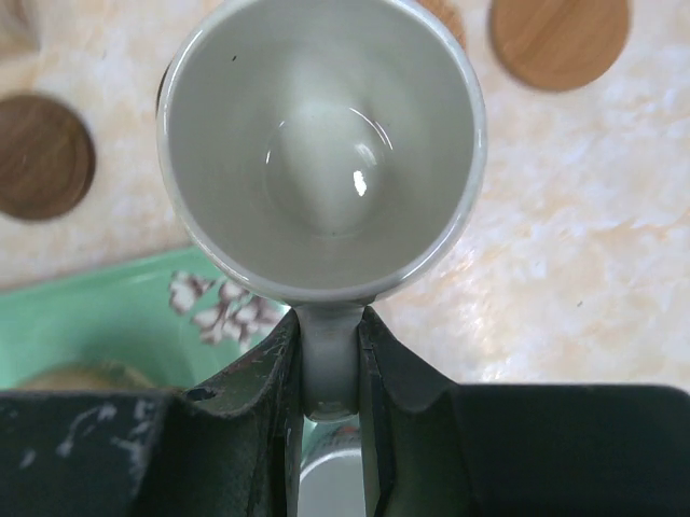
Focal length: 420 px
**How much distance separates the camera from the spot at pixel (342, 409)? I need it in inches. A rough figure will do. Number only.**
5

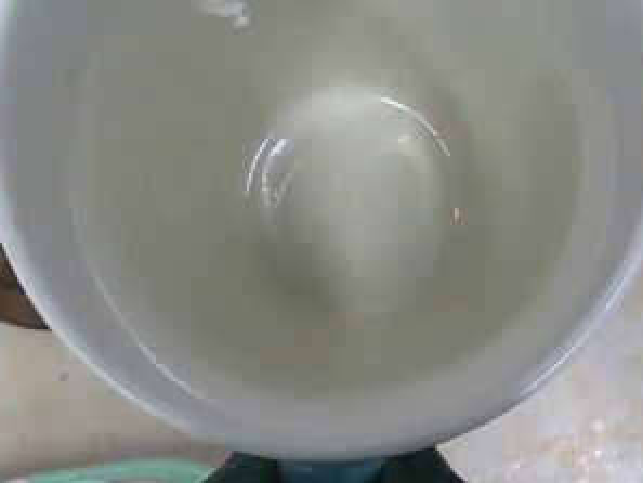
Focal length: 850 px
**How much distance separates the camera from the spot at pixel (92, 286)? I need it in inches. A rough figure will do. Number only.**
4

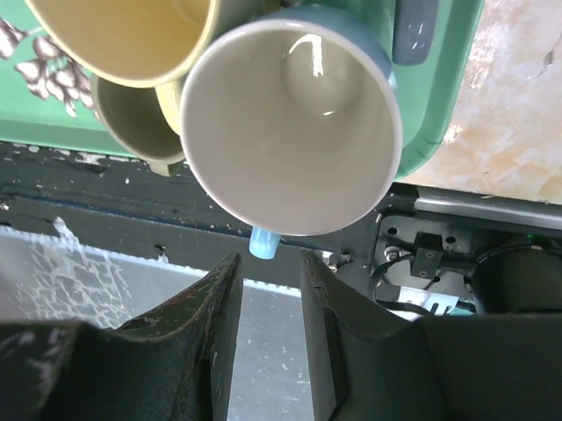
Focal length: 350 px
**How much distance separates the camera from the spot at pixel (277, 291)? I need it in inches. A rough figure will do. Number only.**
13

